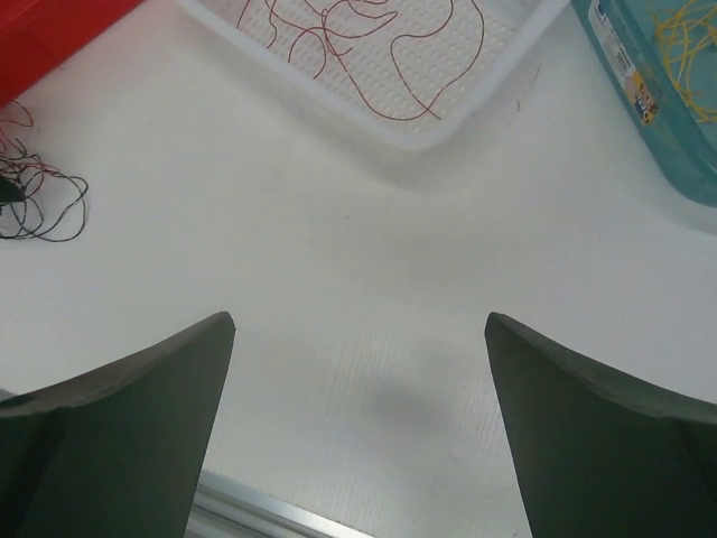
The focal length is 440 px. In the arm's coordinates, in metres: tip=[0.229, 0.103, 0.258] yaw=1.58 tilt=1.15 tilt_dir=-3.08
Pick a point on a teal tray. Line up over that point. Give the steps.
Teal tray: at (621, 28)
Spot straight below the gripper: (394, 368)
Offset right in the image ≈ 0.201 m
Offset up in the image ≈ 0.272 m
Image right, in the arm's axes = (cos(yaw), sin(yaw)) = (cos(1.58), sin(1.58)) = (-0.009, 1.000)
Image up, in the arm's axes = (-sin(yaw), cos(yaw)) = (-1.000, -0.009)
Move = offset right · image right + offset up · image up = 0.201 · (-0.009, 1.000) + 0.272 · (-1.000, -0.009) = (-0.274, 0.199) m
New position = tip + move = (0.229, 0.103) + (-0.274, 0.199) = (-0.045, 0.302) m
Length of the move = √((-0.274)² + 0.199²) = 0.339 m
Lined up to begin with (within 0.02 m)? 0.339 ≥ 0.02, so no
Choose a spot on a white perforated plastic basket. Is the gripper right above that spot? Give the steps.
White perforated plastic basket: at (407, 81)
Spot straight below the gripper: (394, 368)
Offset right in the image ≈ 0.021 m
Offset up in the image ≈ 0.286 m
Image right, in the arm's axes = (cos(yaw), sin(yaw)) = (cos(1.58), sin(1.58)) = (-0.009, 1.000)
Image up, in the arm's axes = (-sin(yaw), cos(yaw)) = (-1.000, -0.009)
Move = offset right · image right + offset up · image up = 0.021 · (-0.009, 1.000) + 0.286 · (-1.000, -0.009) = (-0.286, 0.018) m
New position = tip + move = (0.229, 0.103) + (-0.286, 0.018) = (-0.057, 0.121) m
Length of the move = √((-0.286)² + 0.018²) = 0.287 m
Lined up (within 0.02 m)? 0.287 ≥ 0.02, so no
